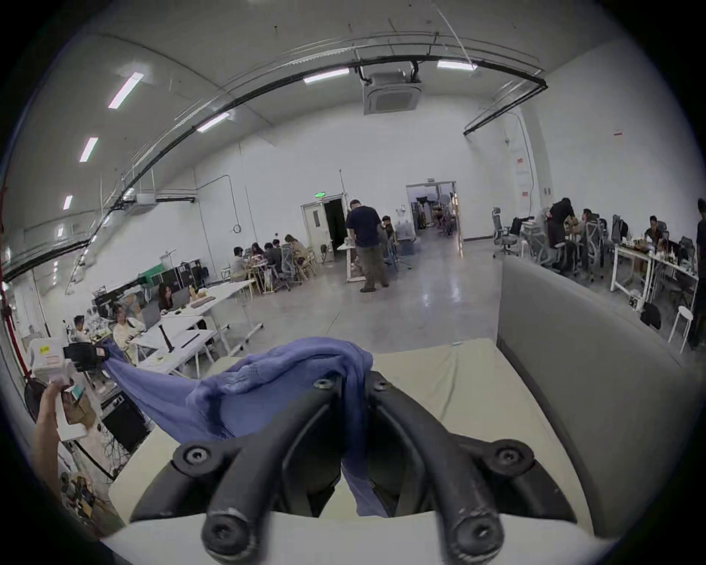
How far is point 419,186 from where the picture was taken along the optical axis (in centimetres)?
613.3

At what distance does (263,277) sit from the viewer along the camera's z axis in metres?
4.900

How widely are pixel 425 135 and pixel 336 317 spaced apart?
640.0 cm

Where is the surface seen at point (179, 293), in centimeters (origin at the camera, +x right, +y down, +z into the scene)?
(-228.2, 14.1, 214.2)

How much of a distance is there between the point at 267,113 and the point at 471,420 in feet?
25.888

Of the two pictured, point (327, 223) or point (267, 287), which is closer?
point (267, 287)

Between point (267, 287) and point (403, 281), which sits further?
point (267, 287)

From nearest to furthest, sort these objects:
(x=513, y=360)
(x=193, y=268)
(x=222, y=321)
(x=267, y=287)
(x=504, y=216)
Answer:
(x=513, y=360), (x=222, y=321), (x=267, y=287), (x=504, y=216), (x=193, y=268)

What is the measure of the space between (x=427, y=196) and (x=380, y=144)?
228.4cm

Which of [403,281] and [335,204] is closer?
[403,281]

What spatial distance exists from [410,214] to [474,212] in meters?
2.275

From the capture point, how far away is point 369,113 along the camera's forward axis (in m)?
3.064

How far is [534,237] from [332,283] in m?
3.952

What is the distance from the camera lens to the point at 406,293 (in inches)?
130.75

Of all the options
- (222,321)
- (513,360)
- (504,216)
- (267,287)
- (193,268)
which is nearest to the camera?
(513,360)

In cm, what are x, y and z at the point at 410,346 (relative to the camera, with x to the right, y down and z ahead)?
(58.5, 64.1, 199.3)

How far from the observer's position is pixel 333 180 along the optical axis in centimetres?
622.6

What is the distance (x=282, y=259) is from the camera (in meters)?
4.466

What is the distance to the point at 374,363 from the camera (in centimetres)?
113.7

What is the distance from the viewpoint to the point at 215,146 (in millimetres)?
5614

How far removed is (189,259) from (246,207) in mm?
4061

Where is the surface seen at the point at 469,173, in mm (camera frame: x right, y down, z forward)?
(3858, -3629, 5642)

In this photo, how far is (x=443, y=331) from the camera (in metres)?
2.111
